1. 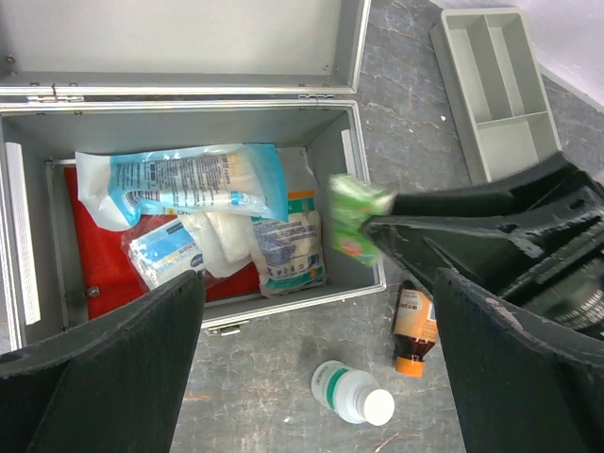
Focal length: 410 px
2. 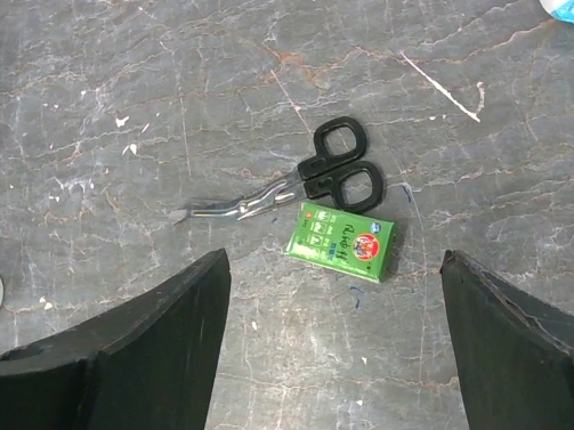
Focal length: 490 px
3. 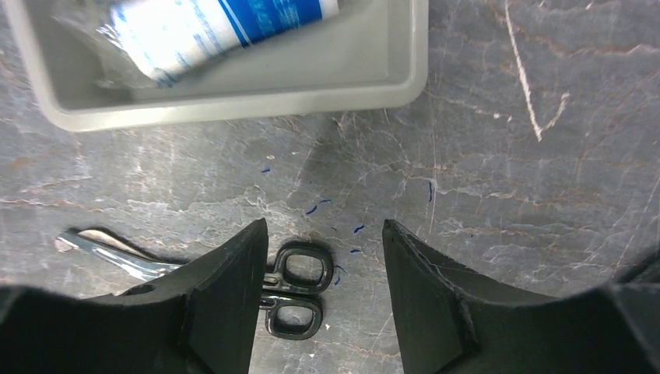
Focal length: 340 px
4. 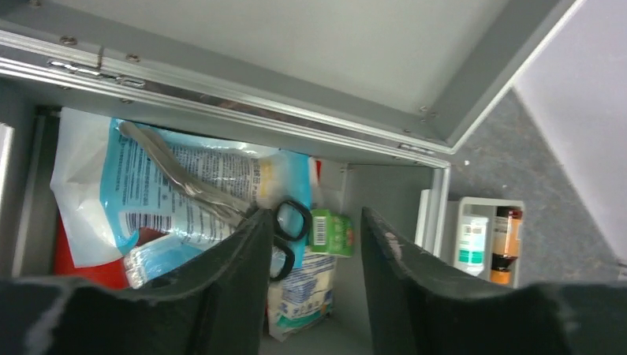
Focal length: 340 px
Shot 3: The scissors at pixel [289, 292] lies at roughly 193 mm from the camera.
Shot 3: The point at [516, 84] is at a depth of 162 mm.
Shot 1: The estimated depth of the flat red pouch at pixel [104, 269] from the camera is 348 mm.
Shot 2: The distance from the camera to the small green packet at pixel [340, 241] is 283 mm.
